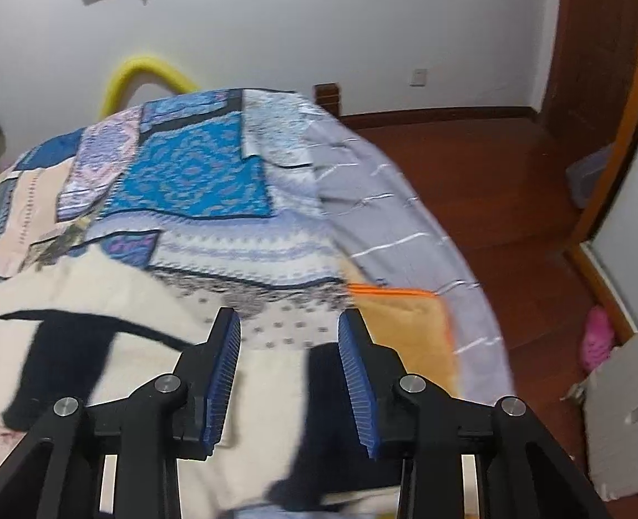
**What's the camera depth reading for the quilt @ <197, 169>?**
Close to 0.527 metres.

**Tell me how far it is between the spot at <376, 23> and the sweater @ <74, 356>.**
1.572 metres or so.

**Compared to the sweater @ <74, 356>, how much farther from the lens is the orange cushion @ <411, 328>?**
About 0.115 metres further away.

